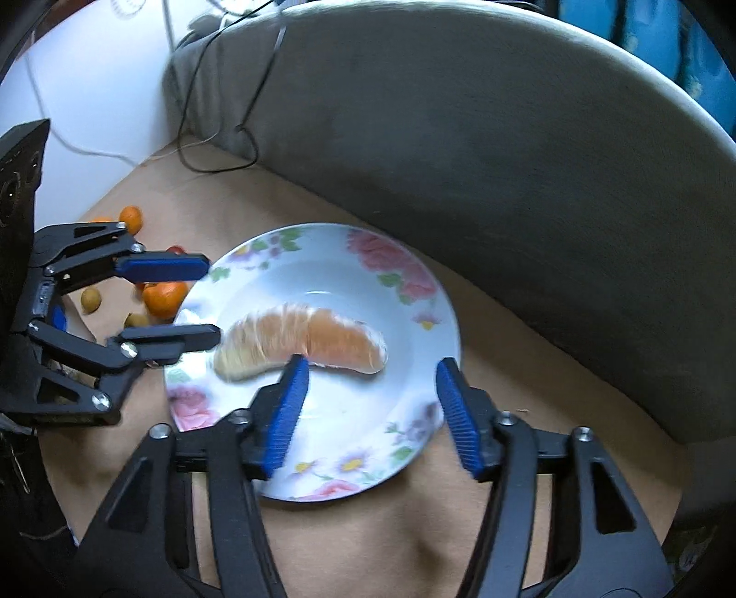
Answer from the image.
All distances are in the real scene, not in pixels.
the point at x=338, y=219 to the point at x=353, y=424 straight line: 0.175 metres
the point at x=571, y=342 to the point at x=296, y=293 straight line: 0.201 metres
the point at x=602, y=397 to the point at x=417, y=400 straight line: 0.147 metres
